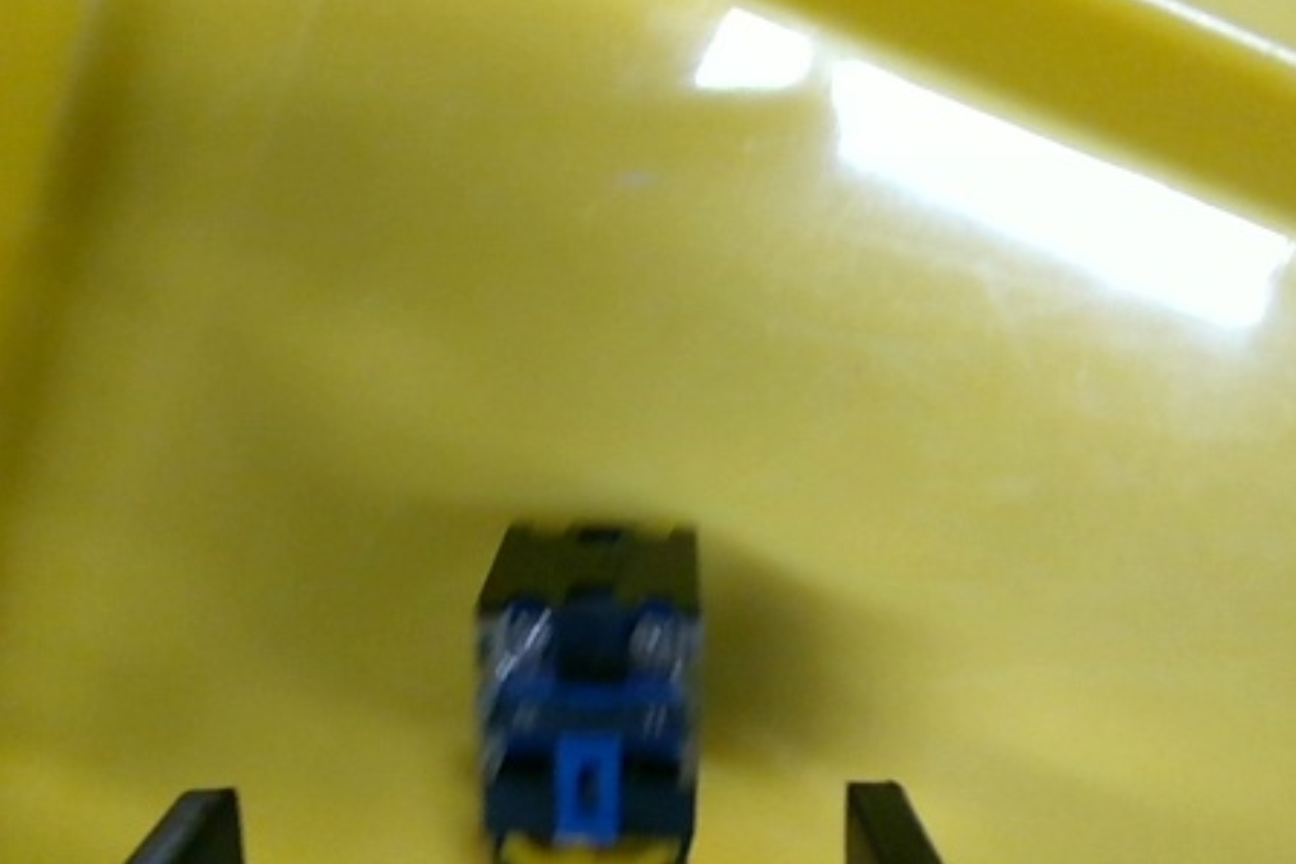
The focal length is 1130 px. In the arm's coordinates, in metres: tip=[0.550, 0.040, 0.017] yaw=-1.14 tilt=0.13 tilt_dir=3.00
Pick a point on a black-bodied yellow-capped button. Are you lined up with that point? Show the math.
Black-bodied yellow-capped button: at (590, 824)
Spot straight below the gripper: (544, 816)
Gap right in the image ~ 0.008 m
Gap up in the image ~ 0.008 m
Image right, in the arm's axes = (cos(yaw), sin(yaw)) = (cos(-1.14), sin(-1.14)) = (0.418, -0.909)
Image up, in the arm's axes = (-sin(yaw), cos(yaw)) = (0.909, 0.418)
Move = gap right * image right + gap up * image up = 0.008 * (0.418, -0.909) + 0.008 * (0.909, 0.418) = (0.011, -0.004) m
New position = tip + move = (0.550, 0.040) + (0.011, -0.004) = (0.561, 0.036) m
Distance to move = sqrt(0.011**2 + (-0.004)**2) = 0.012 m
Lined up (within 0.02 m)? 0.012 < 0.02, so yes
